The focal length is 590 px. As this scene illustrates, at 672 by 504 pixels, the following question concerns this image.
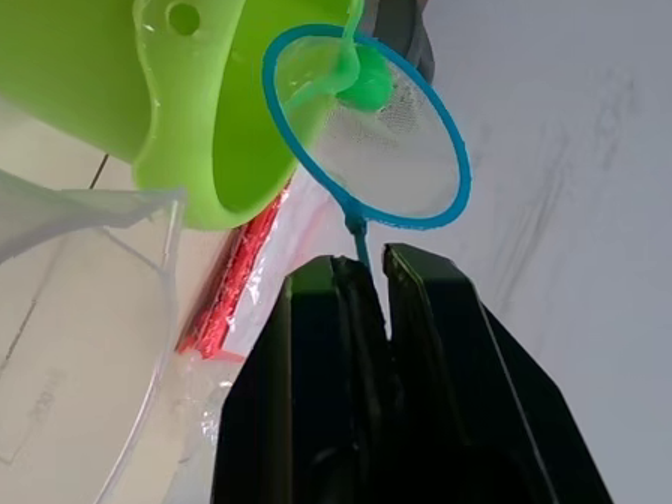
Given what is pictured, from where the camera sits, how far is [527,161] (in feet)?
2.29

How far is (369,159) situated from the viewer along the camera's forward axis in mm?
187

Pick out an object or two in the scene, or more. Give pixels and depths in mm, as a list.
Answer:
- green fish [362, 81]: 184 mm

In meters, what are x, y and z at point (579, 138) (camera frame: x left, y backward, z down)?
(-0.278, -0.689, -0.129)

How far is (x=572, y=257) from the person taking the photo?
658 millimetres

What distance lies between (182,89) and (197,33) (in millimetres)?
14

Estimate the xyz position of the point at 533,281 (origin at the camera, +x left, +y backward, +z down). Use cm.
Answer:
(-21.8, -66.3, 3.3)

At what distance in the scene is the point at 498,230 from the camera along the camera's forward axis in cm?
68.2

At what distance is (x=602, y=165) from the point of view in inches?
26.57

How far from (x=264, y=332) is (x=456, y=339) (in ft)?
0.08

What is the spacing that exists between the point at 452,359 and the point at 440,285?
0.48 inches

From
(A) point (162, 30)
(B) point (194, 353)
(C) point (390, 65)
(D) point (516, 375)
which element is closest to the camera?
(D) point (516, 375)

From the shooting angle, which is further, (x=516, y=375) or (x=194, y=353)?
(x=194, y=353)

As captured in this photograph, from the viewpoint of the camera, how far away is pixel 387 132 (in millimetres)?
189

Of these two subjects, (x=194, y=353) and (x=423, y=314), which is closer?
(x=423, y=314)

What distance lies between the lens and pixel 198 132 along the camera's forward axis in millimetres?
147

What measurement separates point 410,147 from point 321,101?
0.03 metres

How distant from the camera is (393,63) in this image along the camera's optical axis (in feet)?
0.63
